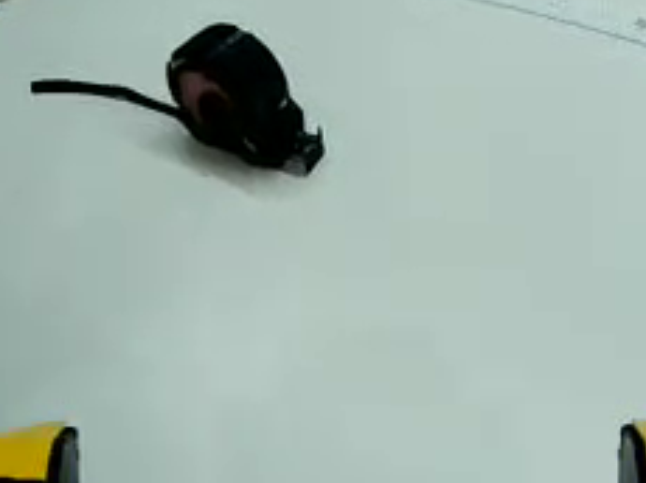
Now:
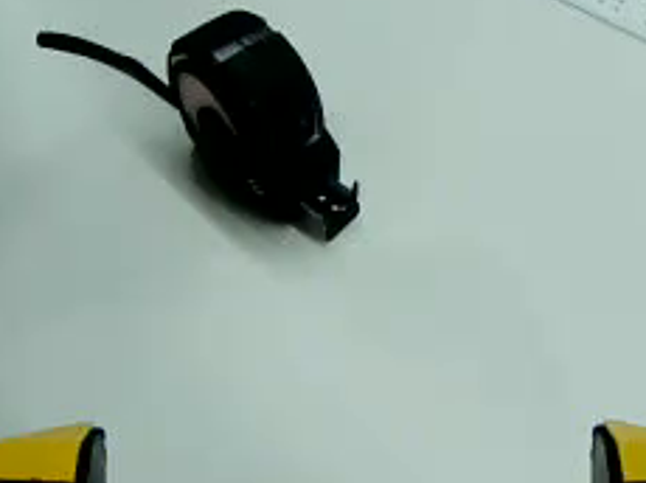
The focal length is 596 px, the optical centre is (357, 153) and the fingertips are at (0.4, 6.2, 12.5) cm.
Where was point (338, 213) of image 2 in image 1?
[310, 152]
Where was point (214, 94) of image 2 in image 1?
[213, 80]
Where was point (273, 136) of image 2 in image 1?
[258, 103]
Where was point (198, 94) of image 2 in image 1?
[197, 85]
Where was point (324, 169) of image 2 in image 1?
[294, 126]
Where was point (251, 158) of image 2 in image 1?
[244, 124]
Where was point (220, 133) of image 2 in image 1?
[218, 111]
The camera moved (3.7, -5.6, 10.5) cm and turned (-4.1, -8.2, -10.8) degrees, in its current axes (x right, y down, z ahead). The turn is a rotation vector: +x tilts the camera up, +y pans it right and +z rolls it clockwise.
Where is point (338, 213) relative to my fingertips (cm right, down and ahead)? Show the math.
Same point in image 1: (310, 152)
Lens distortion: small
With the camera's turn undone = (310, 152) rotated by (4.1, 8.2, 10.8) degrees = (400, 109)
Parallax in y = 109 − 213 = -104 px
Pixels from centre = 109 − 153 = -44 px
Depth = (focal length × move down − pixels from centre × move ahead) ÷ parallax = (596 × (-5.6) − (-44) × 10.5) ÷ (-104) = (-3337.6 − (-462)) ÷ (-104) = -2875.6 ÷ (-104) = 27.6 cm
Right of the camera = (x − centre x) × depth ÷ focal length = (338 − 357) × 27.6 ÷ 596 = -0.9 cm
Down from the camera = (y − centre y) × depth ÷ focal length = (213 − 153) × 27.6 ÷ 596 = 2.8 cm
Offset = (right, down, depth) − fingertips = (-0.9, 2.8, 27.6) − (0.4, 6.2, 12.5) = (-1.3, -3.4, 15.1) cm
Would the fingertips close on that exact spot? no
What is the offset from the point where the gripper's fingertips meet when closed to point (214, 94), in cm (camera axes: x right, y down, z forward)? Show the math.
Same point in image 1: (213, 80)
Lens distortion: small
With the camera's turn undone = (213, 80) rotated by (4.1, 8.2, 10.8) degrees = (319, 21)
Parallax in x = 319 − 214 = 105 px
Pixels from centre = 319 − 357 = -38 px
Depth = (focal length × move right − pixels from centre × move ahead) ÷ parallax = (596 × 3.7 − (-38) × 10.5) ÷ 105 = (2205.2 − (-399)) ÷ 105 = 2604.2 ÷ 105 = 24.8 cm
Right of the camera = (x − centre x) × depth ÷ focal length = (214 − 357) × 24.8 ÷ 596 = -6.0 cm
Down from the camera = (y − centre y) × depth ÷ focal length = (94 − 153) × 24.8 ÷ 596 = -2.5 cm
Offset = (right, down, depth) − fingertips = (-6.0, -2.5, 24.8) − (0.4, 6.2, 12.5) = (-6.4, -8.7, 12.3) cm
Would the fingertips close on that exact spot? no
